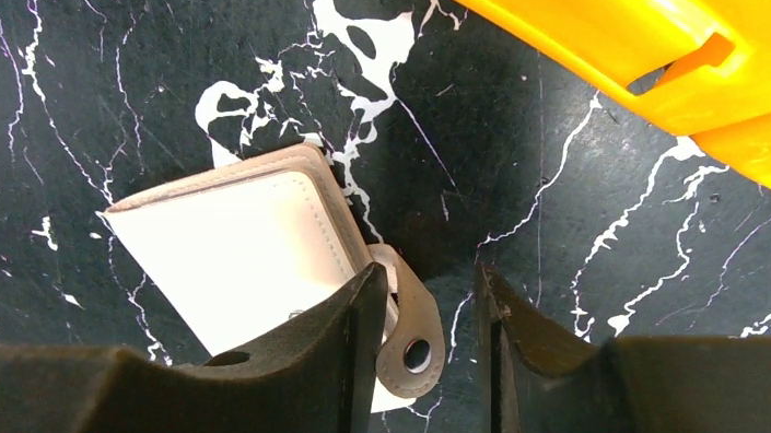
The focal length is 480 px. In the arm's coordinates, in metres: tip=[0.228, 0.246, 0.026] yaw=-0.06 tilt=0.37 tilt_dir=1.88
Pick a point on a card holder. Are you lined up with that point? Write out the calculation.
Card holder: at (243, 238)
Going straight down, the gripper lands at: (433, 249)
Gap right in the image ≈ -0.058 m
Gap up in the image ≈ 0.011 m
Image right, in the arm's axes = (cos(yaw), sin(yaw)) = (cos(-0.06), sin(-0.06)) = (0.998, -0.060)
Image up, in the arm's axes = (-sin(yaw), cos(yaw)) = (0.060, 0.998)
Move = gap right × image right + gap up × image up = -0.058 × (0.998, -0.060) + 0.011 × (0.060, 0.998) = (-0.057, 0.014) m
New position = tip + move = (0.228, 0.246) + (-0.057, 0.014) = (0.171, 0.260) m
Distance to move = √((-0.057)² + 0.014²) = 0.059 m
Lined up (within 0.02 m)? 0.059 ≥ 0.02, so no
